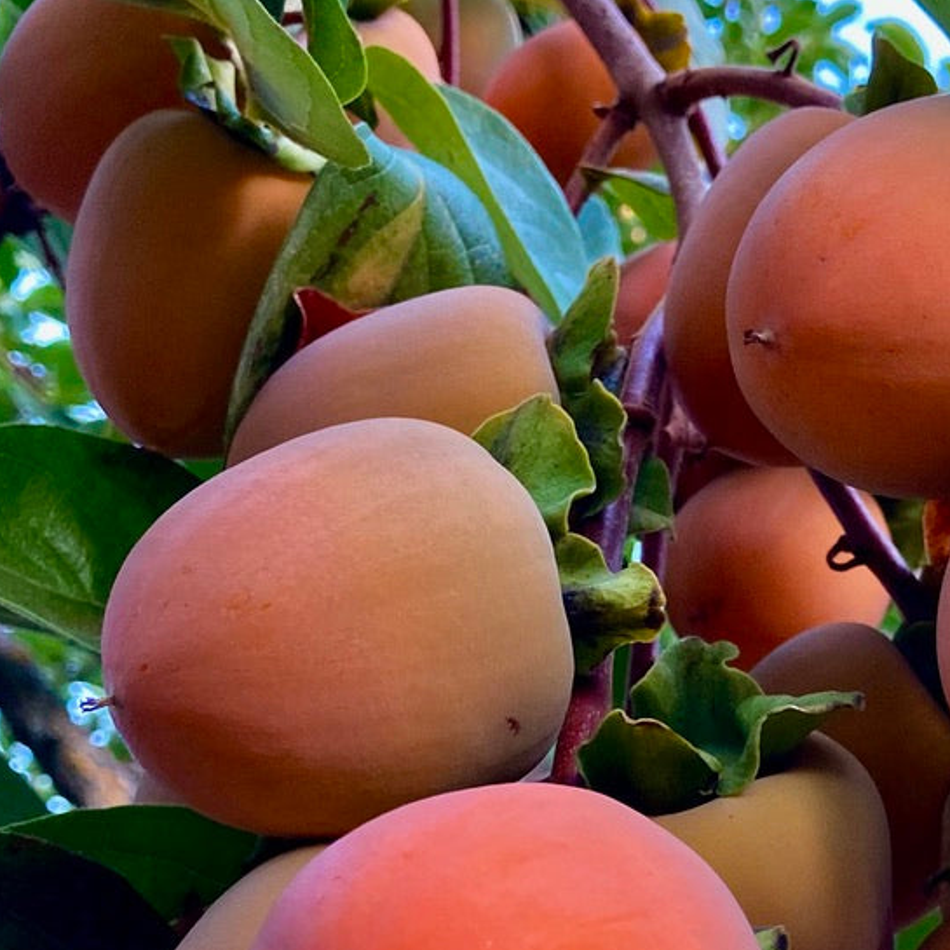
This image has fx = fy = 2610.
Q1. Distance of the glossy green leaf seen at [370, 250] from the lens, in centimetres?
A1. 37.4 cm.

